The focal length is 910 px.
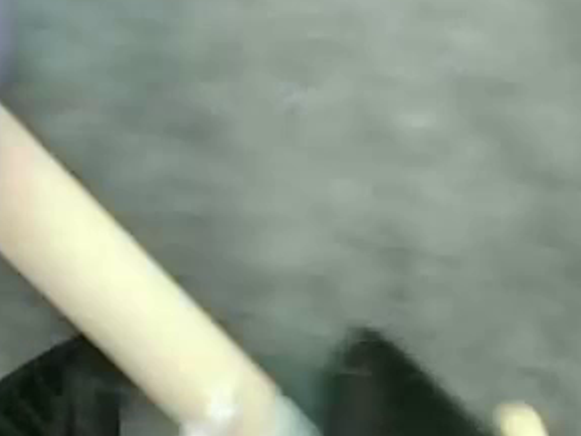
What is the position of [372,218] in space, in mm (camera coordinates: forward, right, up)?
(129, 11, 0)

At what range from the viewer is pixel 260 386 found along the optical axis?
126 millimetres

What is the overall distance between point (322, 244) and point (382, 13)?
1.28 inches

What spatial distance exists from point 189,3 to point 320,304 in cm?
4.7

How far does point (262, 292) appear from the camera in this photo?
0.430ft

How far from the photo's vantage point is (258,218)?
126mm

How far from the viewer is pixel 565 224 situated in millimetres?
134

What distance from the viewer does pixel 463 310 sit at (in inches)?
5.38

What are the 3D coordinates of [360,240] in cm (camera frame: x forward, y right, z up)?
(13.0, 1.0, -0.3)

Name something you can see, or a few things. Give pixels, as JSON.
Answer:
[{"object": "stick", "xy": [79, 260]}]

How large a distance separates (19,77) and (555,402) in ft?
0.306

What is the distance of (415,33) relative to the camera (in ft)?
0.392

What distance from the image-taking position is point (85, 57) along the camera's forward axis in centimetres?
11.6

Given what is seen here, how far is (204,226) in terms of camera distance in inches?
4.96

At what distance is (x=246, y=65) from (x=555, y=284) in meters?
0.056
